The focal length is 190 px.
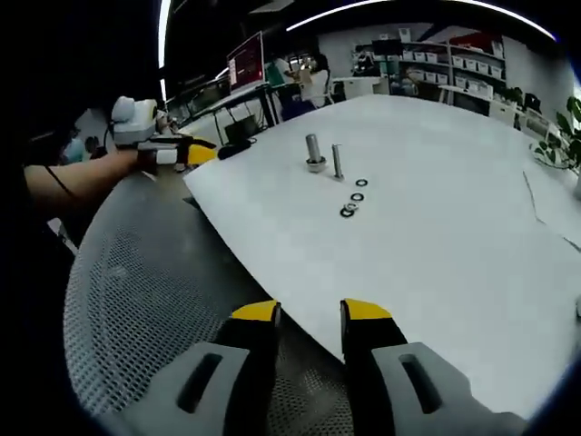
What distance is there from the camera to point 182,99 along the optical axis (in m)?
3.565

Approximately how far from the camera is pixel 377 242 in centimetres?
19.6

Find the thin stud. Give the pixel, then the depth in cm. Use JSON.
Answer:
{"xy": [337, 162], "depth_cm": 28.4}

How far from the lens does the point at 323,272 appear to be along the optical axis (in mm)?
185

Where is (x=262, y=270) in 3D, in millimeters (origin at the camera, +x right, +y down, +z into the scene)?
(-44, 60, 203)

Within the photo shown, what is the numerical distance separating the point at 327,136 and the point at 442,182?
31.5 cm

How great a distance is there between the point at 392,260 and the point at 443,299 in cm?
6.9

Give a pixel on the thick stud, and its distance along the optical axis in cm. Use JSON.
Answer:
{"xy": [314, 152], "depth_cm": 31.7}

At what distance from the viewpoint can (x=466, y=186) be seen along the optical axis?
0.223 m

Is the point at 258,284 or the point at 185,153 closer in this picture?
the point at 258,284

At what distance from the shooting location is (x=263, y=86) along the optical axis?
590 millimetres

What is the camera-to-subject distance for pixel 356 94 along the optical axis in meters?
3.001

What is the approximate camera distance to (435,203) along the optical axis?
8.47 inches

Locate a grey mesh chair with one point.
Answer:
(145,300)

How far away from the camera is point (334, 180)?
0.305m

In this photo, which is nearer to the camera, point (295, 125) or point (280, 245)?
point (280, 245)

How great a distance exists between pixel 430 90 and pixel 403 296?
522.5 centimetres

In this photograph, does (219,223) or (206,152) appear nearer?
(206,152)

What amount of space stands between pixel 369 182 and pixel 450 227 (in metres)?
0.143

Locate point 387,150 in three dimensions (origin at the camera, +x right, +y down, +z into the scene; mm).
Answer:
(175, -136, 353)
